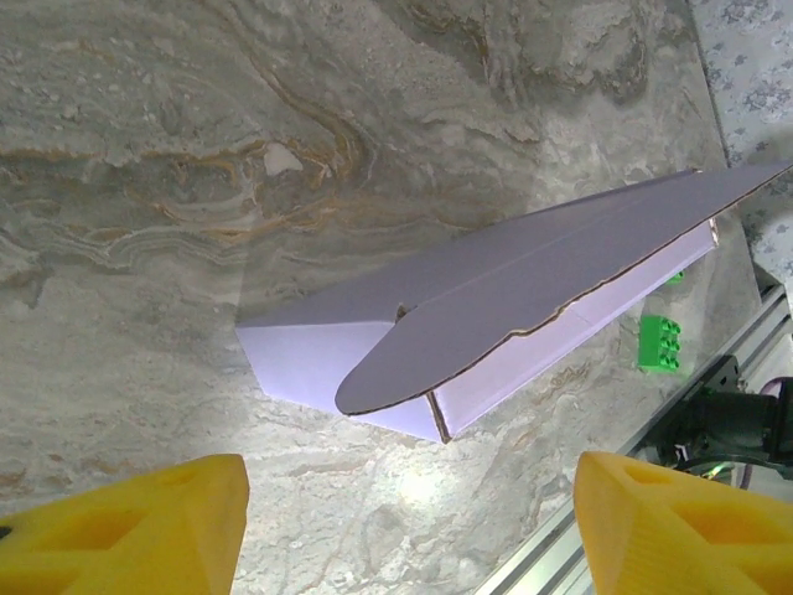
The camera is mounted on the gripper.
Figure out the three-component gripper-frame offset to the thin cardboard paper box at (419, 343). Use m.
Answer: Travel 0.00 metres to the right, 0.01 metres up and 0.04 metres forward.
